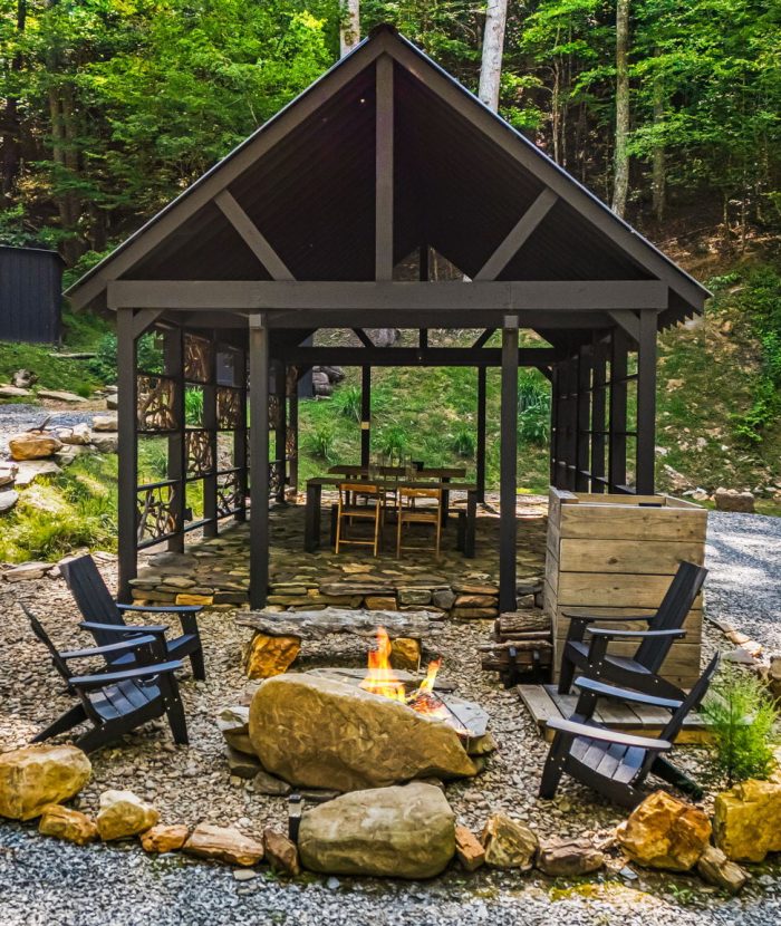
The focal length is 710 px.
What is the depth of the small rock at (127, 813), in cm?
306.4
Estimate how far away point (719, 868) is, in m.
2.896
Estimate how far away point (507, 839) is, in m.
2.959
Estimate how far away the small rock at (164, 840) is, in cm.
302.0
